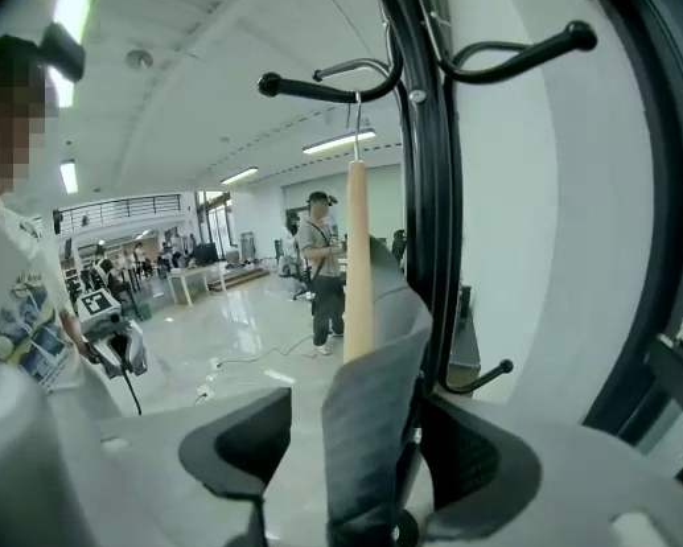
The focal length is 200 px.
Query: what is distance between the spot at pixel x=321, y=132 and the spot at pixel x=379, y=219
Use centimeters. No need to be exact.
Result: around 209 cm
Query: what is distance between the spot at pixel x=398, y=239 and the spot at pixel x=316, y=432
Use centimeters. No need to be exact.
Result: around 294 cm
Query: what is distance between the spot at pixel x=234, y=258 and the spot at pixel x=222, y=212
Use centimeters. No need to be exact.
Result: around 140 cm
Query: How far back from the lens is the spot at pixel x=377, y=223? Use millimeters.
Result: around 4337 mm
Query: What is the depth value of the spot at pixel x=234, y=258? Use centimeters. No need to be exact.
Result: around 568 cm
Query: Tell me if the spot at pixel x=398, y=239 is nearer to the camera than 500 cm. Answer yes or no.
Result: yes
